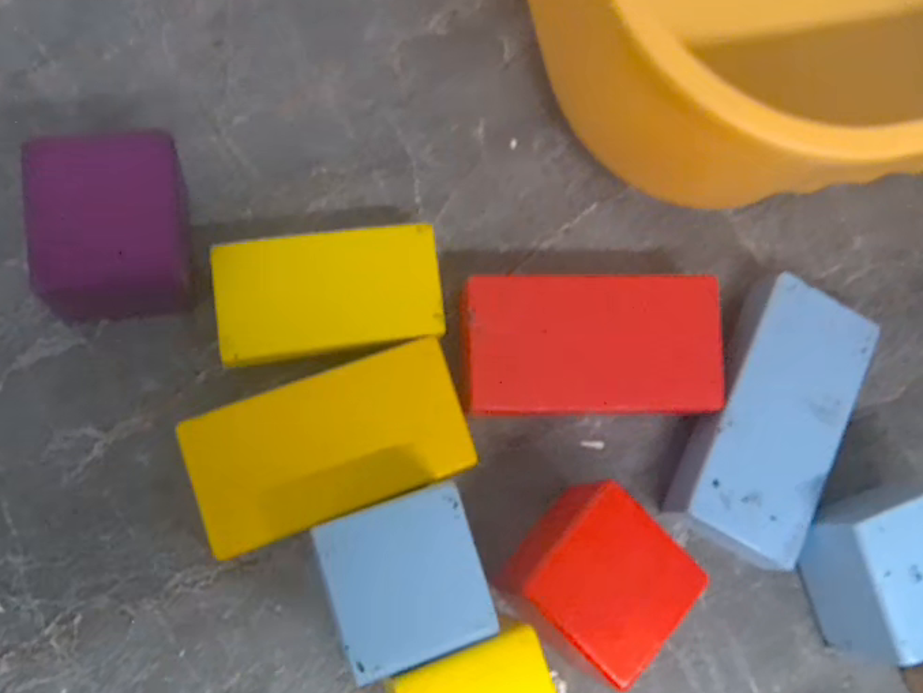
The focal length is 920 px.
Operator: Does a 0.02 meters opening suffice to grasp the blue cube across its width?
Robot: no
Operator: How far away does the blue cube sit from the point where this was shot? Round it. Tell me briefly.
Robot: It's about 0.18 meters away.
